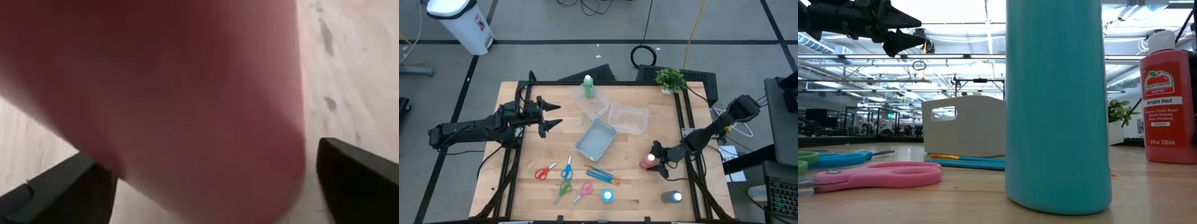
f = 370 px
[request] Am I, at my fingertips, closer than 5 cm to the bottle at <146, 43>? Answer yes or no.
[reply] No.
